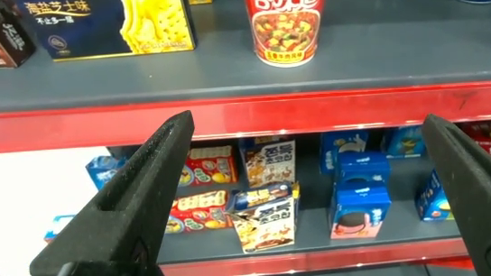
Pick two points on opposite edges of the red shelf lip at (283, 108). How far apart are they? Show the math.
Physical span ≈ 4.0 cm
Opposite edges: (282, 93), (285, 132)
Span in pixels = √((285 - 282)² + (132 - 93)²) = 39 px
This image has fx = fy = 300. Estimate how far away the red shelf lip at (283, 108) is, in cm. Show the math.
Depth = focal length × physical span / span in pixels = 300 × 4.0 / 39 = 30.8 cm
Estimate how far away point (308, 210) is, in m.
0.660
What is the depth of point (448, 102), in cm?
31.2
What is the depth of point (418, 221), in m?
0.649
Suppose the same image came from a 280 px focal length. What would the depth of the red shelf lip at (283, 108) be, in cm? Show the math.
Depth = focal length × physical span / span in pixels = 280 × 4.0 / 39 = 28.7 cm
